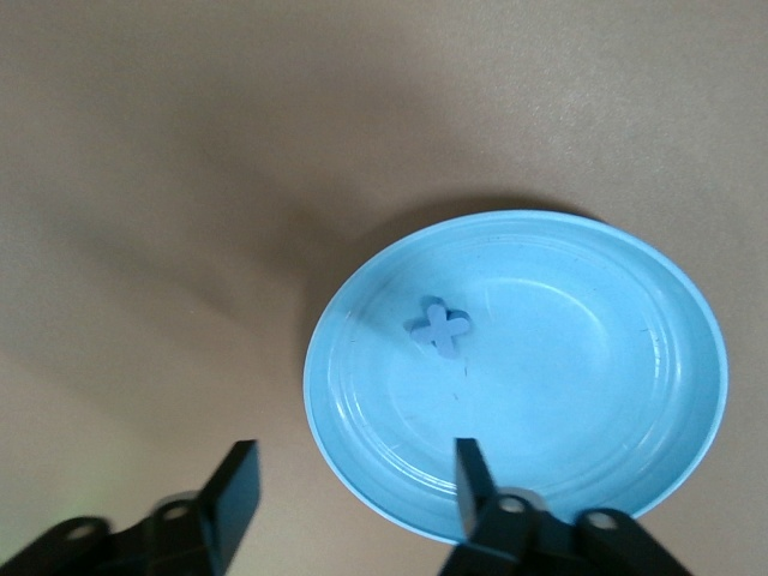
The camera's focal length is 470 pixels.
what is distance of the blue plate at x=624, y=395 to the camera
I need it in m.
0.237 metres
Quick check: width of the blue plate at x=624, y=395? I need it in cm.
19.3 centimetres
